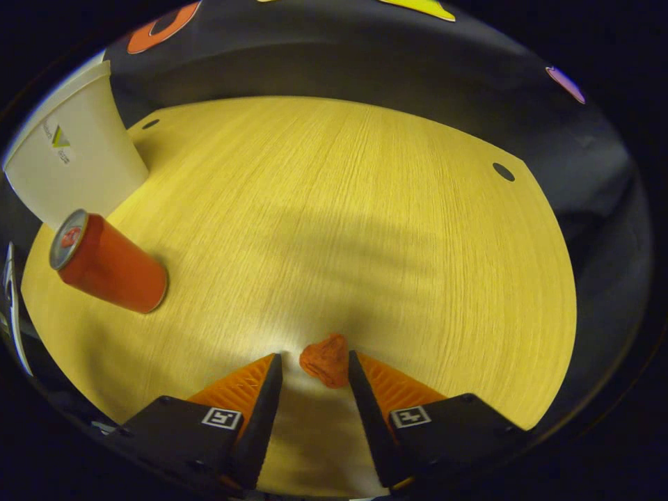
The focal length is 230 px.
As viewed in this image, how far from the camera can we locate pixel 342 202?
227mm

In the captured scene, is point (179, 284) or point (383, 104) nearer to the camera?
point (179, 284)

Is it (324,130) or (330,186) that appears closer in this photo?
(330,186)

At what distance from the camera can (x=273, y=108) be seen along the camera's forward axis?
35.4cm

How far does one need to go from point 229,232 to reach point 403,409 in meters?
0.212

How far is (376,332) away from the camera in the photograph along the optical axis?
0.166 m

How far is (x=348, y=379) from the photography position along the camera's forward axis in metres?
0.132

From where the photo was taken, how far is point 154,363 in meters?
0.131

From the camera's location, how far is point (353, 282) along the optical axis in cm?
18.6

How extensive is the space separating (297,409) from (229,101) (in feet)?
2.137

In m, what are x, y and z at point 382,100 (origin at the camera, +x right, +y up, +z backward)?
(0.107, 0.349, -0.352)

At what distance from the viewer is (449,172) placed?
275mm

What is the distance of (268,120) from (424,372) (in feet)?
1.518

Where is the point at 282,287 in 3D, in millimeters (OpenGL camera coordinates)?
(-43, -35, -179)

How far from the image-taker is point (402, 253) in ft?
0.665

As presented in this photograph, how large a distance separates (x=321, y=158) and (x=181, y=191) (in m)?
0.188

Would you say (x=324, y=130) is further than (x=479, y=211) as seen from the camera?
Yes
